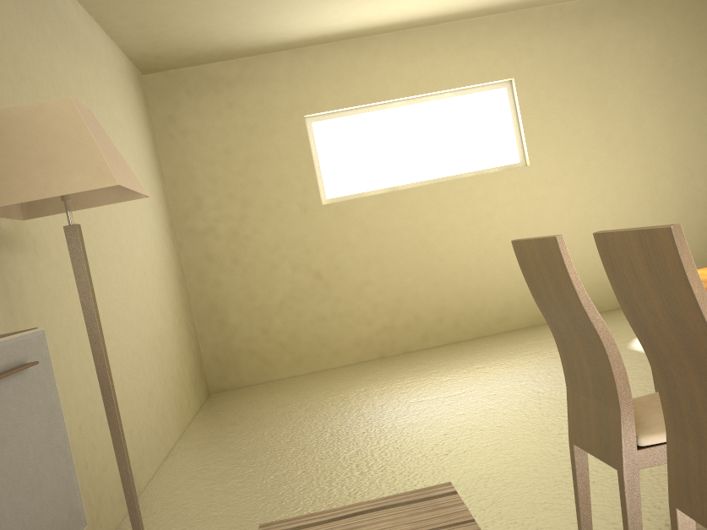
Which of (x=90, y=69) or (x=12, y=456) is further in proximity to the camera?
(x=90, y=69)

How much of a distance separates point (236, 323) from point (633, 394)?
3.96 m

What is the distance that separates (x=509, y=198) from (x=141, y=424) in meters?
4.21

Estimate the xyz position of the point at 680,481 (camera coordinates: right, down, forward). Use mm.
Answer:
(704, 467, 1582)

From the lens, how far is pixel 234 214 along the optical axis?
6.99m

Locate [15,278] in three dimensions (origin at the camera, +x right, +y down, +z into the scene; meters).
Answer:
(-1.31, 0.06, 2.95)

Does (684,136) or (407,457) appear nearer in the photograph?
(407,457)

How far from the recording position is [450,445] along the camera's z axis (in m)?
3.79

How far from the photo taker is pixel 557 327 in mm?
2134

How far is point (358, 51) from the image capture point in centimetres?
705

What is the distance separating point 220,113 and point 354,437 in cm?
377

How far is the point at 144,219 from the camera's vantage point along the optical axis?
18.6 ft

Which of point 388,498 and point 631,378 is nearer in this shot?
point 388,498

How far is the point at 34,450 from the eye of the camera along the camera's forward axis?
5.97 feet

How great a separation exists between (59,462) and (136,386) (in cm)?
251

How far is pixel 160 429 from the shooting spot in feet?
15.6

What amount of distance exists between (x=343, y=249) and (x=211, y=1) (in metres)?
2.56

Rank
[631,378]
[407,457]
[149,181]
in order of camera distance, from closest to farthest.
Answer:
[407,457] → [631,378] → [149,181]

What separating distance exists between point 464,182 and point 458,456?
398 cm

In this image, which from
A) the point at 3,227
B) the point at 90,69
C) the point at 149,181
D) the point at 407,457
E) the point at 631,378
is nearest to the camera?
the point at 3,227

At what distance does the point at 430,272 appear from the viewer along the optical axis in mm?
7114

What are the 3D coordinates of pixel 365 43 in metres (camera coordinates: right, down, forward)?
(0.11, -2.07, 7.05)

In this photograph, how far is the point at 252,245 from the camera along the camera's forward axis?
7005mm
